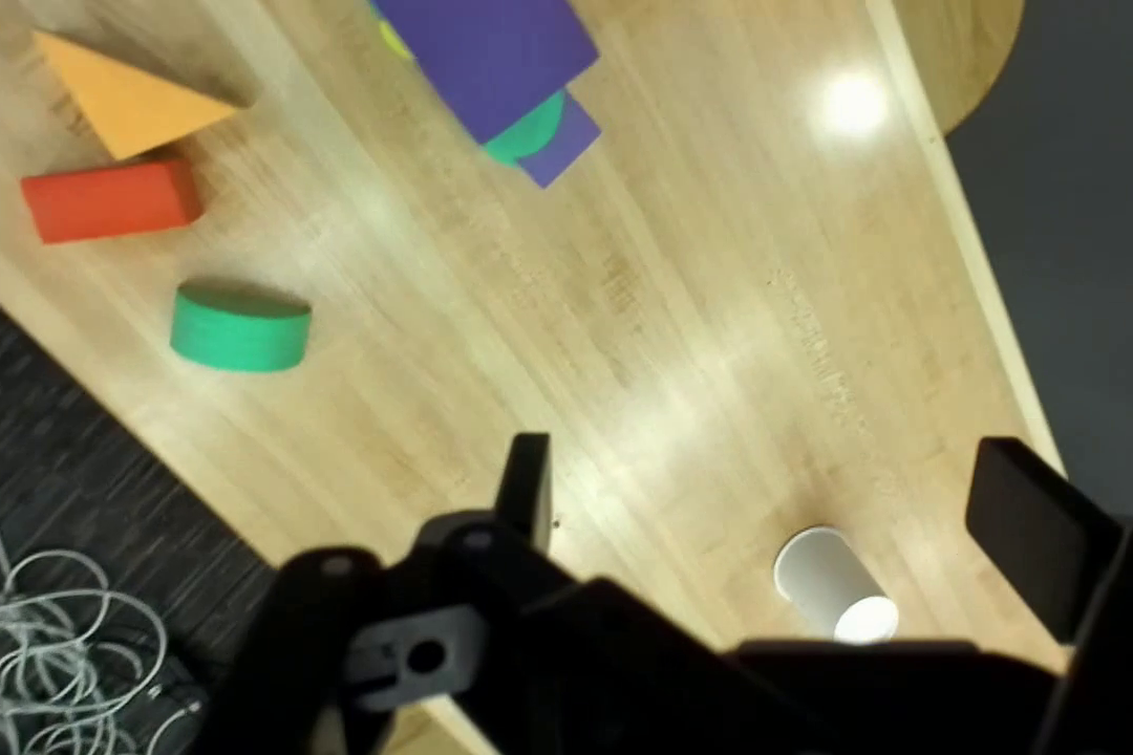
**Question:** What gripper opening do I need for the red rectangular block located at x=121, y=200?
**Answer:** About 37 millimetres across.

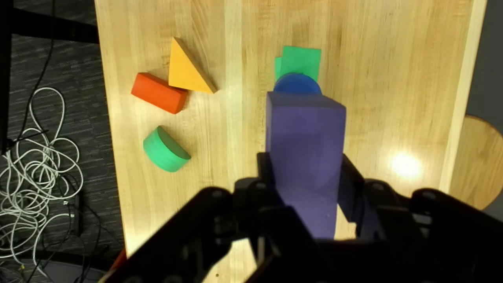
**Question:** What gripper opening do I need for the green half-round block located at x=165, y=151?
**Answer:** About 52 millimetres across.

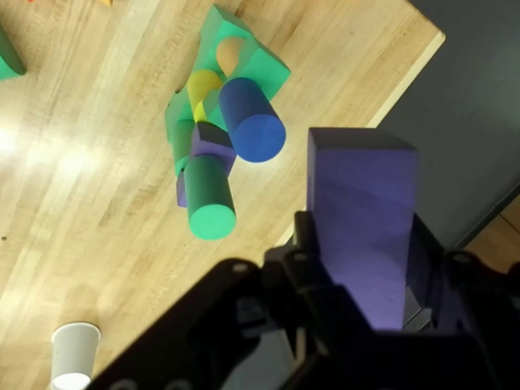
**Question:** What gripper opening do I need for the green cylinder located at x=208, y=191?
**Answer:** About 34 millimetres across.

